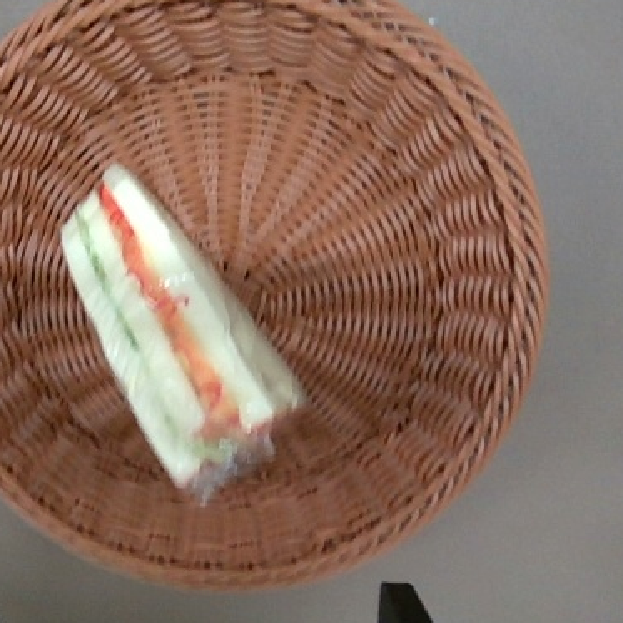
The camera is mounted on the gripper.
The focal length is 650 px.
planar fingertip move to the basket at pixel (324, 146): right: 5.3 cm, up: 14.0 cm
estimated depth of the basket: 31.0 cm
